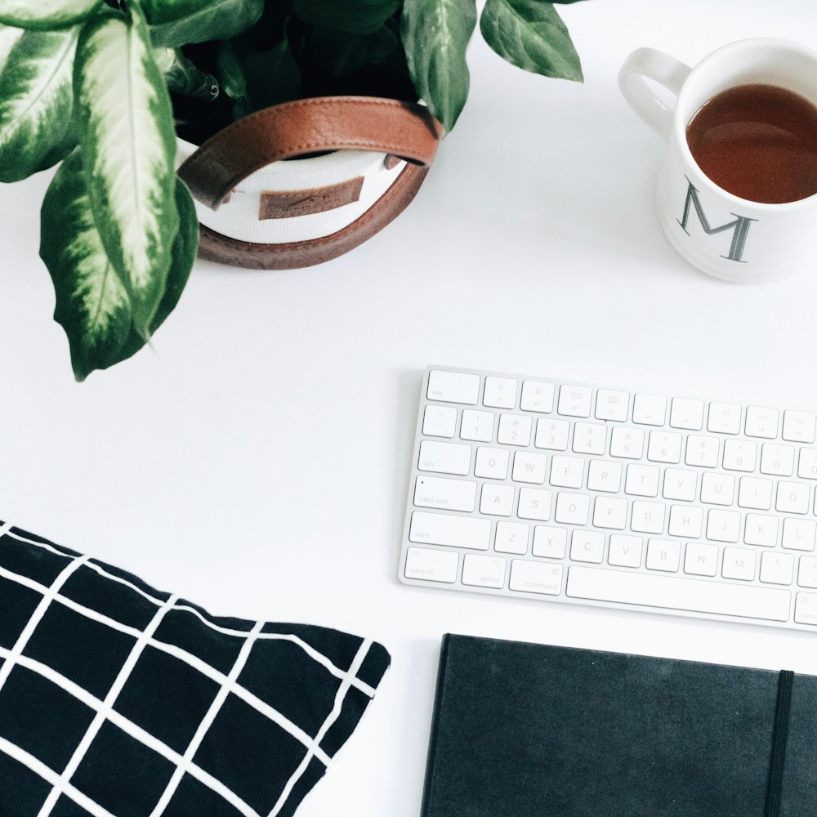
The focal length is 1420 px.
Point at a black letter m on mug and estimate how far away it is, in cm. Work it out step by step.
Location: (709, 230)
Opposite edges: (685, 201), (745, 244)
Size in the image = sqrt((745 - 685)^2 + (244 - 201)^2) = 74 px
Actual size: about 3.6 cm
Depth = focal length * actual size / size in the image = 1420 * 3.6 / 74 = 69.1 cm
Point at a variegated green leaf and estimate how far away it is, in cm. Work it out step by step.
Location: (82, 274)
Opposite edges: (61, 165), (102, 368)
Size in the image = sqrt((102 - 61)^2 + (368 - 165)^2) = 207 px
Actual size: about 8.4 cm
Depth = focal length * actual size / size in the image = 1420 * 8.4 / 207 = 57.6 cm
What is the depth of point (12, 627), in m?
0.730
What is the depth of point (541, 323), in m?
0.755
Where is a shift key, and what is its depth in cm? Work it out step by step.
Location: (450, 530)
Opposite edges: (410, 525), (490, 535)
Size in the image = sqrt((490 - 410)^2 + (535 - 525)^2) = 81 px
Actual size: about 4.1 cm
Depth = focal length * actual size / size in the image = 1420 * 4.1 / 81 = 71.9 cm
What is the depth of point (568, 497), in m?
0.729
